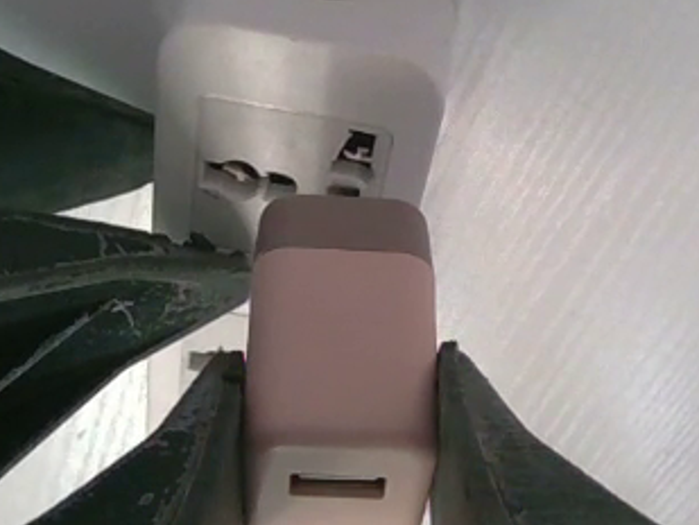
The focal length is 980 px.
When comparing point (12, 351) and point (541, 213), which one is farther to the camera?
point (541, 213)

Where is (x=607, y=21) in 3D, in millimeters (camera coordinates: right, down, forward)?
(48, -45, 181)

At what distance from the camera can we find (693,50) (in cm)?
18.2

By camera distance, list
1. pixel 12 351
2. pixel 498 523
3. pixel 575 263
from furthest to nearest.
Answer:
pixel 575 263 > pixel 12 351 > pixel 498 523

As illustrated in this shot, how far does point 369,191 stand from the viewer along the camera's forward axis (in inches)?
6.87

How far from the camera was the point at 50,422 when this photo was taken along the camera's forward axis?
17.1cm

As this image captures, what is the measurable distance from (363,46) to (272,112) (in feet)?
0.065

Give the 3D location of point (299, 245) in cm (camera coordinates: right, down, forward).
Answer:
(-0.7, -0.3, 14.3)

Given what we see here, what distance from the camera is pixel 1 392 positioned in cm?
15.8

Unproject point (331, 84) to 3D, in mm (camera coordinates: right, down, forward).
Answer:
(-3, -29, 162)

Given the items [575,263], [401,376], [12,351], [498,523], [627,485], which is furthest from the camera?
[627,485]

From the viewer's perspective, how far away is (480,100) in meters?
0.195

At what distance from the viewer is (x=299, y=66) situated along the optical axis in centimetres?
16.0

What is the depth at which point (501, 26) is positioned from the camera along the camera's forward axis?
18.4cm

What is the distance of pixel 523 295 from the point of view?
8.91 inches

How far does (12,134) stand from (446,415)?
95 mm

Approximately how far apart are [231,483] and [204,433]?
0.044ft

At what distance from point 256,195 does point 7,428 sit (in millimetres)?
59

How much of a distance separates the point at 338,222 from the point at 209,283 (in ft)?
0.126

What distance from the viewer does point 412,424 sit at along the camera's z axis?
0.126 metres

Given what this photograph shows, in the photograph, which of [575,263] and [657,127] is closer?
[657,127]

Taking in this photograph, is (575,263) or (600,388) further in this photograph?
(600,388)

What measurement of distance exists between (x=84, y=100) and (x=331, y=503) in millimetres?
88
